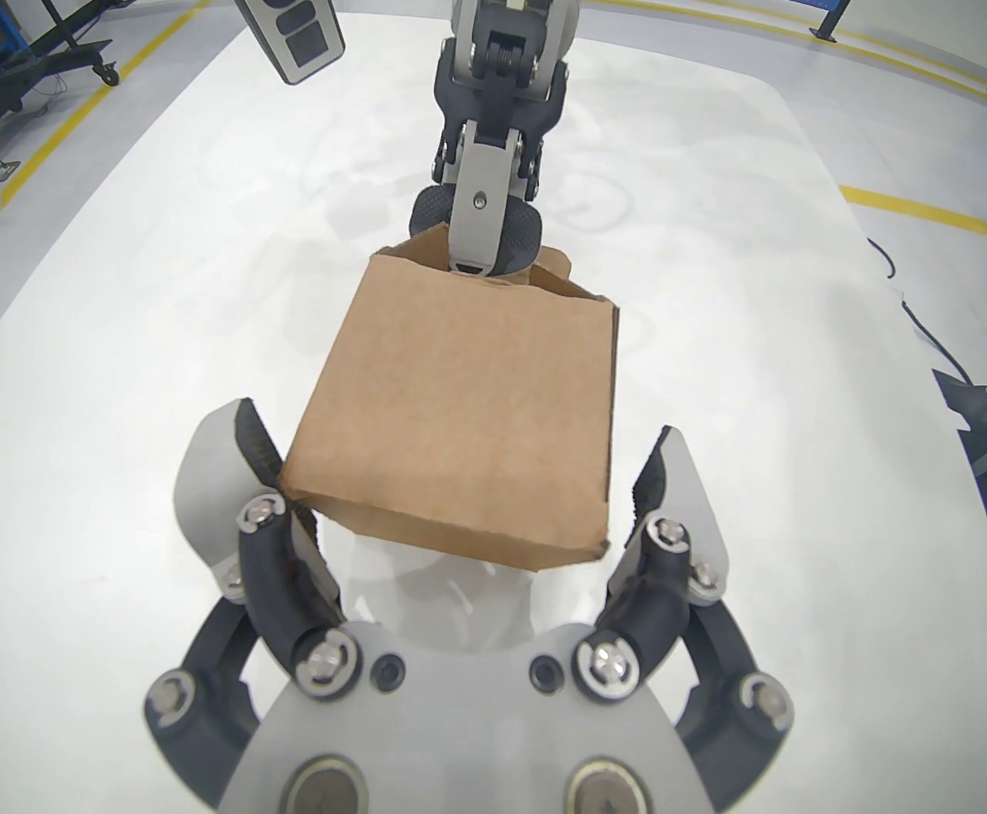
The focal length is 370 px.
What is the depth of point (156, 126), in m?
0.278
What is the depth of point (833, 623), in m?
0.154
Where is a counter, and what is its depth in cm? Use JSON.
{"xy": [772, 307], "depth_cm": 23.4}
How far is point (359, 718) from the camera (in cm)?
5.2
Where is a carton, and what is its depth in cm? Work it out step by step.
Position in the image: (470, 363)
Opposite edges: (323, 367), (609, 457)
Span in the image = √((609 - 323)² + (457 - 367)²) = 300 px
Real span ≈ 7.9 cm
Distance from the camera = focal length × real span / span in the image = 370 × 7.9 / 300 = 9.7 cm
